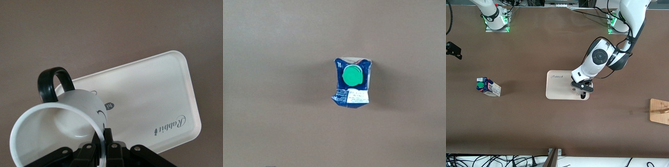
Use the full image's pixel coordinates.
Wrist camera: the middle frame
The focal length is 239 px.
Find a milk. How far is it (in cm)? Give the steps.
Position in the image: (350, 82)
Endpoints: (337, 81), (369, 83)
Size in pixels = sqrt((369 - 337)**2 + (83 - 81)**2) = 32 px
True size ~ 5.2 cm
Depth = focal length * true size / size in pixels = 239 * 5.2 / 32 = 38.8 cm
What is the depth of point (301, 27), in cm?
56.4
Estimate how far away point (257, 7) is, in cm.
55.8
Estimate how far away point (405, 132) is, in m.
0.596
